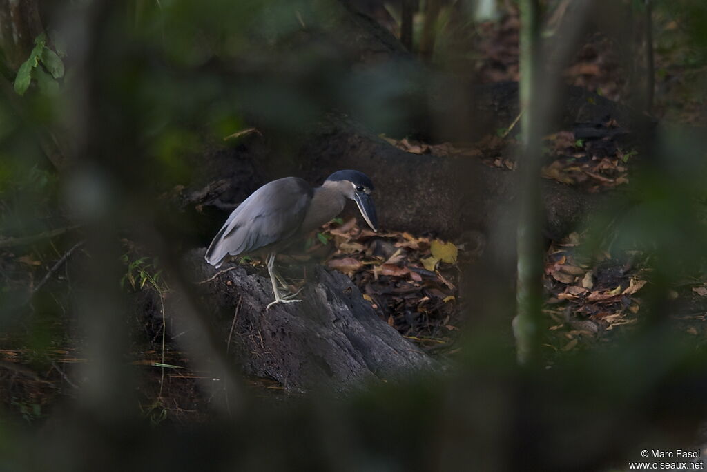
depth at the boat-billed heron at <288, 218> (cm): 303.9
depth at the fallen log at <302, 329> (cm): 272.5
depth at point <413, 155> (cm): 350.9
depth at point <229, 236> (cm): 294.2
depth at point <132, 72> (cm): 142.0
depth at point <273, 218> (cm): 300.2
